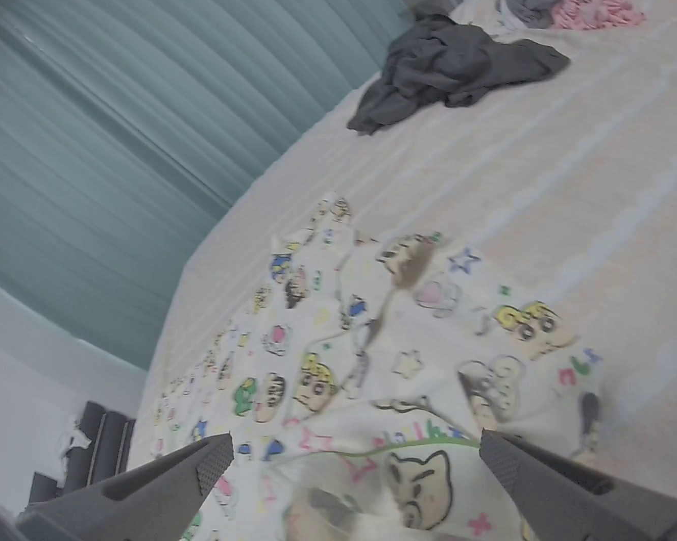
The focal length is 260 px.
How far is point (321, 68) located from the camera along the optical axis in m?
1.281

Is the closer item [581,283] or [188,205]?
[581,283]

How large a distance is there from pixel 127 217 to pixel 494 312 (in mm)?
1897

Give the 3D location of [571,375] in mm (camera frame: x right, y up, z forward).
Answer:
(118, -49, 98)

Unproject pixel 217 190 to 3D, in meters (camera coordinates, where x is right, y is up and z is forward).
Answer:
(-0.697, 0.474, 1.453)

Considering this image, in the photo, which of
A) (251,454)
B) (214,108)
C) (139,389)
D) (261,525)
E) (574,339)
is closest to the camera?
(574,339)

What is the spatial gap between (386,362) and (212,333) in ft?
1.314

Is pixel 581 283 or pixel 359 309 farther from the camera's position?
pixel 359 309

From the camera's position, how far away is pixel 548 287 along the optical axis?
13.6 centimetres

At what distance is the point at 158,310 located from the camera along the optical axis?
1.782 meters

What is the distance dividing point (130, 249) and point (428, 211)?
74.95 inches

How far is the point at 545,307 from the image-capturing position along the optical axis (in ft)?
0.424

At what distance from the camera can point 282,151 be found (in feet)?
4.735

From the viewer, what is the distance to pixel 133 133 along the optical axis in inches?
45.56

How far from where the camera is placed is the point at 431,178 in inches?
11.28

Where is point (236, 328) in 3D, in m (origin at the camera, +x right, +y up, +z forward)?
(-0.155, -0.084, 0.378)

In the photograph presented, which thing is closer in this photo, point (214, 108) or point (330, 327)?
point (330, 327)

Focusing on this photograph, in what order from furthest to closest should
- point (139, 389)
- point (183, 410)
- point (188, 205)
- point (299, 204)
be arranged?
point (139, 389)
point (188, 205)
point (299, 204)
point (183, 410)

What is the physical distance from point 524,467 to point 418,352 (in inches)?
4.56

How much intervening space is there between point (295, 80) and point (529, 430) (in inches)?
65.14

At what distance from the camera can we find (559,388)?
3.91 inches

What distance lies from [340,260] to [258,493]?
0.731 ft

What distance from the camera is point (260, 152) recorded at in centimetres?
141.7
